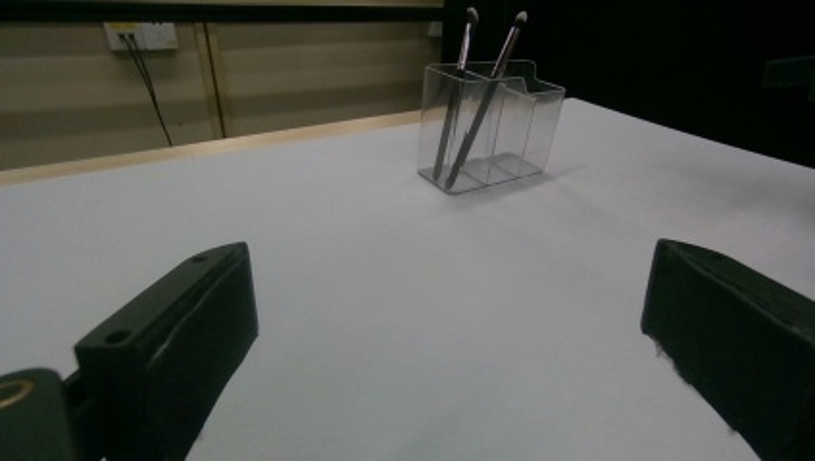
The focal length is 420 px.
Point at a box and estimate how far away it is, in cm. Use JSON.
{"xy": [493, 123], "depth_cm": 35.4}
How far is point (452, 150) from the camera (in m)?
0.36
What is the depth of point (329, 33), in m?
1.54
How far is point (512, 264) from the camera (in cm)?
29.4
